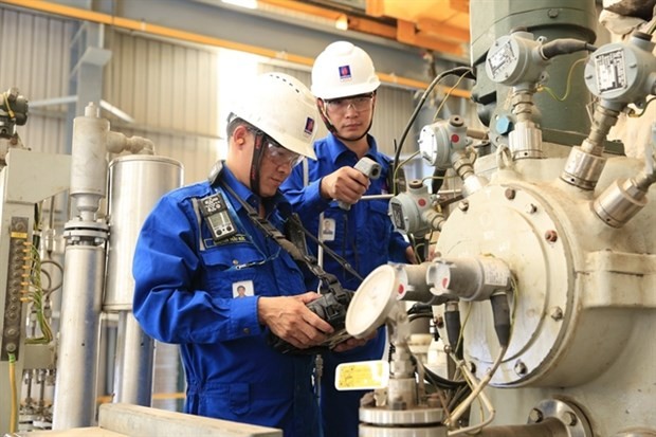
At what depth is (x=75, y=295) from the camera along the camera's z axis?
6.61ft

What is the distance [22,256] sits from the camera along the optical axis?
2.02 metres

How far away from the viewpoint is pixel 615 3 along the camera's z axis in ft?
4.96

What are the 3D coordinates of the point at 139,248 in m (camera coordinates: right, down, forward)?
(-0.36, 0.06, 1.32)

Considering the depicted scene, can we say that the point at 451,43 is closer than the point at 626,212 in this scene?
No

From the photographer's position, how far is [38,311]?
2.21 metres

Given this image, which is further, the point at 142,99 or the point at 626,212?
the point at 142,99

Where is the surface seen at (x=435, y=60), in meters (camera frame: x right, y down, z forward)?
(0.94, -1.38, 6.06)

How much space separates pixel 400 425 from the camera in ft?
2.26

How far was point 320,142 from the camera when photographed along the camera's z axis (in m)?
1.91

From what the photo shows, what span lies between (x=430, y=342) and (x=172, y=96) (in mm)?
3850

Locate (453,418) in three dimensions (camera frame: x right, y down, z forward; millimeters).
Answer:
(142, 227, 785)

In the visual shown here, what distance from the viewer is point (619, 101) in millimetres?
804

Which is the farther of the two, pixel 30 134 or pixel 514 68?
pixel 30 134

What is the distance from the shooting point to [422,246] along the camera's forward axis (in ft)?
4.92

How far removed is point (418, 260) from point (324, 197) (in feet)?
0.89

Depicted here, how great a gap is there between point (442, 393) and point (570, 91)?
1.86ft

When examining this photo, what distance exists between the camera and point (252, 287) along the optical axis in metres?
1.35

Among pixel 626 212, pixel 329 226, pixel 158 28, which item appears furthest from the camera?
pixel 158 28

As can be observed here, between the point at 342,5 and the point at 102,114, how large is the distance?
1.96 m

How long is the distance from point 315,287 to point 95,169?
2.98ft

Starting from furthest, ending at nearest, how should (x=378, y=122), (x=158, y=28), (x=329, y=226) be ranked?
1. (x=378, y=122)
2. (x=158, y=28)
3. (x=329, y=226)

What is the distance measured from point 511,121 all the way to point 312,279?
652mm
